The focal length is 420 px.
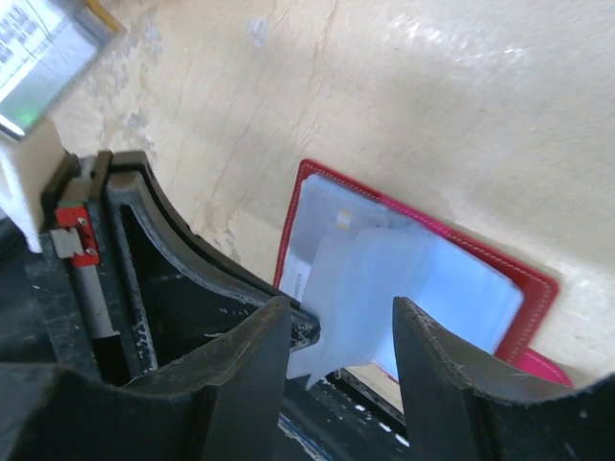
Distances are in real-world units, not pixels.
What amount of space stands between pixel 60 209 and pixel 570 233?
0.20 metres

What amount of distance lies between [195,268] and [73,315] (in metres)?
0.04

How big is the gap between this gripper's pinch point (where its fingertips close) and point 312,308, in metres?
0.07

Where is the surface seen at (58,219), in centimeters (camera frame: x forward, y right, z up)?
(12.9, -7.3, 0.3)

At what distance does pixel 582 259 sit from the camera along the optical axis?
0.18 m

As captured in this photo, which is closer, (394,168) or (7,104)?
(7,104)

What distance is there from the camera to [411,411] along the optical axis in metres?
0.10

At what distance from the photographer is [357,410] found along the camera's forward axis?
0.912 feet

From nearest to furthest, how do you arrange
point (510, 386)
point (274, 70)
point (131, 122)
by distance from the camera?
point (510, 386), point (274, 70), point (131, 122)

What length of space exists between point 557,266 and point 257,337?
153mm

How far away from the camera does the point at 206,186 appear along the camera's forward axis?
0.33 metres

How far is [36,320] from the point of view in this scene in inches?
5.74

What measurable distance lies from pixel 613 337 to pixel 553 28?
13.8 cm

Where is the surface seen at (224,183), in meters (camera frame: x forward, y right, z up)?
(0.312, -0.060, 0.034)

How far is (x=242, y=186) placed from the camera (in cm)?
30.1

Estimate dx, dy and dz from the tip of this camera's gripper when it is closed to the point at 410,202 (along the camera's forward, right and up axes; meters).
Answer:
(0.075, 0.045, 0.044)

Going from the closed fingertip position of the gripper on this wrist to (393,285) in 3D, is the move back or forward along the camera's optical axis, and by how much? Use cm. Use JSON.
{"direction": "forward", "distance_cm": 7.0}

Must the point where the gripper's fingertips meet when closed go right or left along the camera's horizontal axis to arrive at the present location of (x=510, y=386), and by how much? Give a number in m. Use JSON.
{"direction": "right", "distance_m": 0.022}

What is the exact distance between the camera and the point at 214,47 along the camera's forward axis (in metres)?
0.29

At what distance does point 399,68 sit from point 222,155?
147mm

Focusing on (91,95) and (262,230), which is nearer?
(262,230)

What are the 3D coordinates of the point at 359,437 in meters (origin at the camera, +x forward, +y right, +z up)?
(0.282, 0.036, -0.143)

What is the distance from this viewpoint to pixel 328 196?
245mm

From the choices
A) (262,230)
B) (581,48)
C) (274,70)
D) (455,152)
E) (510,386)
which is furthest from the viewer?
(262,230)

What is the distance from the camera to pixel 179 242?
0.531ft

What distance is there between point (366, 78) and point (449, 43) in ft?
0.15

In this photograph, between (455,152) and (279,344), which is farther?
(455,152)
